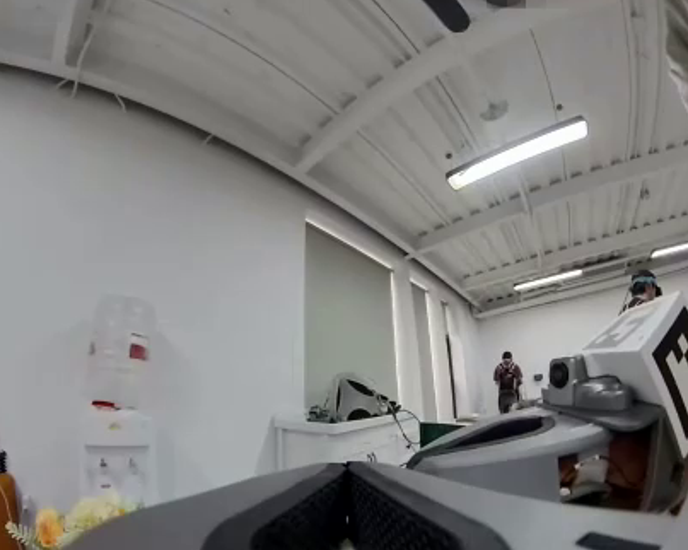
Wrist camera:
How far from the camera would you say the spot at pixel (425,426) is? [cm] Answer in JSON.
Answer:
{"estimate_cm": 181.8}
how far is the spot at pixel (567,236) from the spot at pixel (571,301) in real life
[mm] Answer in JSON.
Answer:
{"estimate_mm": 1670}
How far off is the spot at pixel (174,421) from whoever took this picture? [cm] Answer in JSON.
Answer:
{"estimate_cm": 102.8}
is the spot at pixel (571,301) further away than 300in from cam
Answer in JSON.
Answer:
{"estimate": false}
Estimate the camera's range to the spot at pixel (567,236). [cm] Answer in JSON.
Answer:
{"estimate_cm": 319.3}
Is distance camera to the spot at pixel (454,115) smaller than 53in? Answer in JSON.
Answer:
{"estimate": false}
